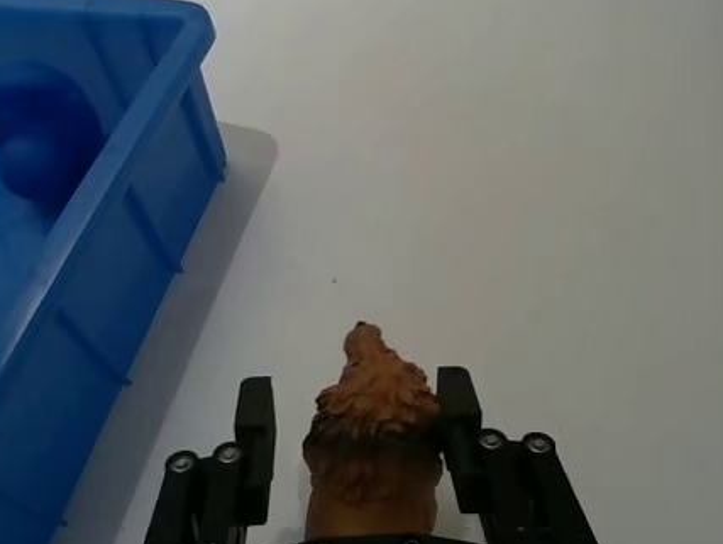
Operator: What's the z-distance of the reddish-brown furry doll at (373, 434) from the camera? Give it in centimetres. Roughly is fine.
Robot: 16 centimetres.
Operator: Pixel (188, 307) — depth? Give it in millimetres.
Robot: 246 millimetres, roughly.
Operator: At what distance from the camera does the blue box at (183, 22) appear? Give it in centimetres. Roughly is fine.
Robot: It's about 23 centimetres away.
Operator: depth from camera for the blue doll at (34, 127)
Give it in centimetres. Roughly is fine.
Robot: About 25 centimetres from the camera.
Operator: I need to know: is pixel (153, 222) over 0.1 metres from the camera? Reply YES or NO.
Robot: YES
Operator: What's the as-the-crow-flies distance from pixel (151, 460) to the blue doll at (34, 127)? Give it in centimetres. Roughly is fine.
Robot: Straight line: 14 centimetres.
